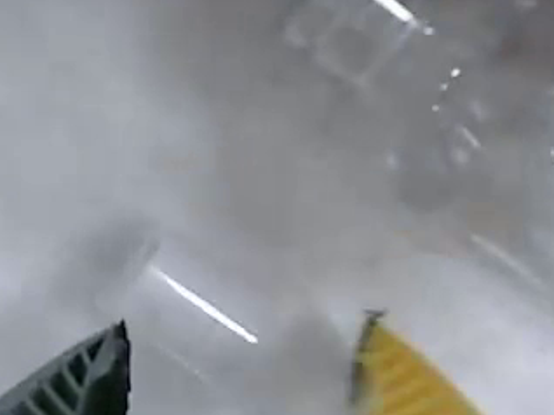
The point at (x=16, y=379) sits 14.7 centimeters from the camera.
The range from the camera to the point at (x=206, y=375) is 15.1 centimeters.
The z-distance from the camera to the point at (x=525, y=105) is 13.6 centimeters.
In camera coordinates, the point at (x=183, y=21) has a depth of 12.6 centimeters.
